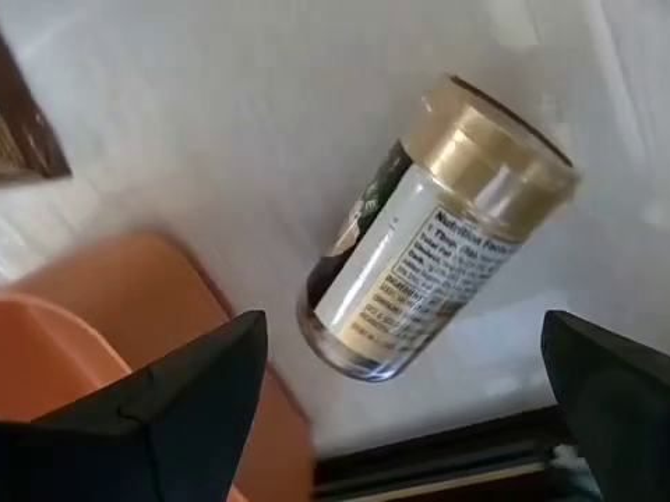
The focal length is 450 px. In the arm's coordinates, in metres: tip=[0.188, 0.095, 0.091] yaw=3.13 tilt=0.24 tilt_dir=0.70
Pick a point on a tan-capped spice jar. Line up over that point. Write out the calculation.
Tan-capped spice jar: at (436, 222)
Going straight down, the gripper lands at: (424, 251)
Gap right in the picture ≈ 0.003 m
Gap up in the picture ≈ 0.010 m
Picture right, in the arm's axes = (cos(yaw), sin(yaw)) = (cos(3.13), sin(3.13)) = (-1.000, 0.012)
Picture up, in the arm's axes = (-sin(yaw), cos(yaw)) = (-0.012, -1.000)
Move = gap right × picture right + gap up × picture up = 0.003 × (-1.000, 0.012) + 0.010 × (-0.012, -1.000) = (-0.003, -0.010) m
Target = tip + move = (0.188, 0.095) + (-0.003, -0.010) = (0.185, 0.085) m
Length of the move = √((-0.003)² + (-0.010)²) = 0.010 m
Lined up before the move (within 0.02 m)? 0.010 < 0.02, so yes
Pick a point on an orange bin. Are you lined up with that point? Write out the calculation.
Orange bin: at (59, 347)
Going straight down, the gripper lands at: (424, 251)
Gap right in the picture ≈ -0.216 m
Gap up in the picture ≈ -0.107 m
Picture right, in the arm's axes = (cos(yaw), sin(yaw)) = (cos(3.13), sin(3.13)) = (-1.000, 0.012)
Picture up, in the arm's axes = (-sin(yaw), cos(yaw)) = (-0.012, -1.000)
Move = gap right × picture right + gap up × picture up = -0.216 × (-1.000, 0.012) + (-0.107) × (-0.012, -1.000) = (0.217, 0.104) m
Target = tip + move = (0.188, 0.095) + (0.217, 0.104) = (0.405, 0.199) m
Length of the move = √(0.217² + 0.104²) = 0.241 m
Lined up (within 0.02 m)? 0.241 ≥ 0.02, so no
